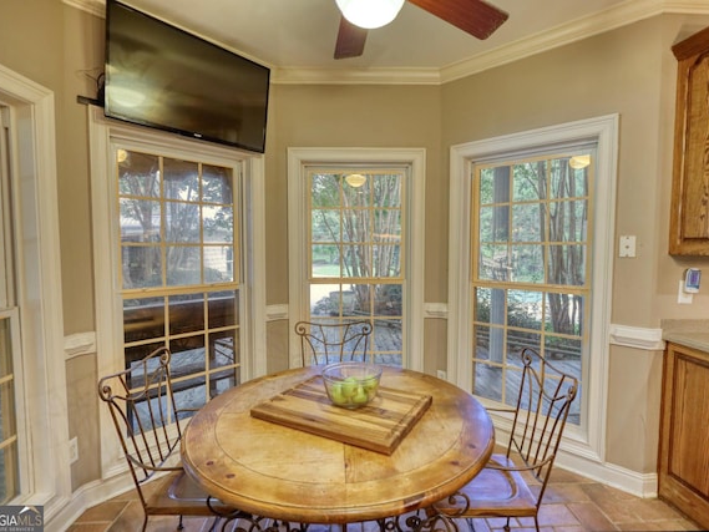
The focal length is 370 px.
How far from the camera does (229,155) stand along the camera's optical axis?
257 cm

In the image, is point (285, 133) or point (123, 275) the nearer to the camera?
point (123, 275)

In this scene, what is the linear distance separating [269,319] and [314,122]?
1497mm

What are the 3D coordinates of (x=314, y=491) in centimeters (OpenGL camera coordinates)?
(-11, -60, -100)

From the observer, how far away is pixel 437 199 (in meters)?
2.79

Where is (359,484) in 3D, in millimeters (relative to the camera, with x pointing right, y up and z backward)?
(15, -602, -1022)

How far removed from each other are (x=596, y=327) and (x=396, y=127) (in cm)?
188

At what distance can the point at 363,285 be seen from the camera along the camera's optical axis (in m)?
2.90

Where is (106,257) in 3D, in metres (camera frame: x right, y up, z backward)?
(-1.34, 0.05, -2.04)

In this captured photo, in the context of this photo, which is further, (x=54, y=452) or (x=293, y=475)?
(x=54, y=452)

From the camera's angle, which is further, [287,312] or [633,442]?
[287,312]

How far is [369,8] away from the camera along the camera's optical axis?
1395mm

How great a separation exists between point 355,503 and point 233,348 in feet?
6.49

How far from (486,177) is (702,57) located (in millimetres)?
1226

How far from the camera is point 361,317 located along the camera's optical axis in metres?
2.92

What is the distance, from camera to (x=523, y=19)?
211 cm

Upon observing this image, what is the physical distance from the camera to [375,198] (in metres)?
2.84

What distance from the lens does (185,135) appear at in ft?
7.34

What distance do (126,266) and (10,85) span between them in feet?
3.21

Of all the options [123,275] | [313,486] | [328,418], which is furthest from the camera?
[123,275]

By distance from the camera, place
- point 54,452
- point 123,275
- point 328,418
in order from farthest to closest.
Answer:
point 123,275
point 54,452
point 328,418

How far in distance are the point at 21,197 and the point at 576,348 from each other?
10.3 feet

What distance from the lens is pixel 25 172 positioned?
172 centimetres
